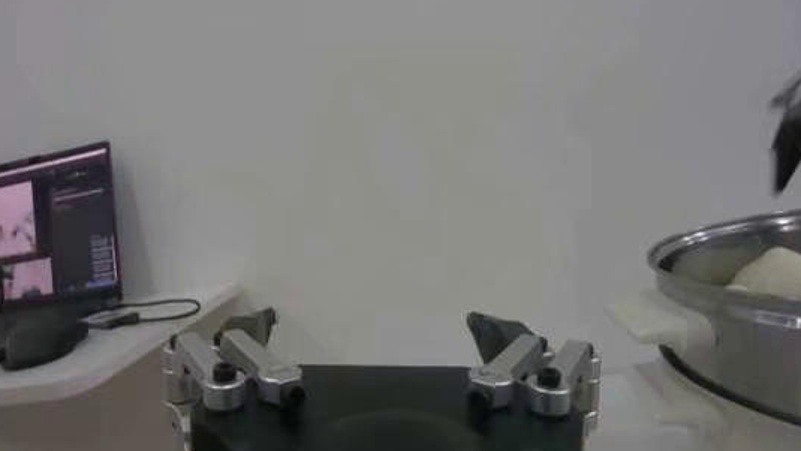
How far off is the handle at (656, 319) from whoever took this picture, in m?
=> 0.340 metres
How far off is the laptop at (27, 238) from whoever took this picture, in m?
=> 0.809 metres
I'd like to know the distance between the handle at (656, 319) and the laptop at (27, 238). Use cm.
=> 88.6 centimetres
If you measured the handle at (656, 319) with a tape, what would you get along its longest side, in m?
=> 0.067 metres
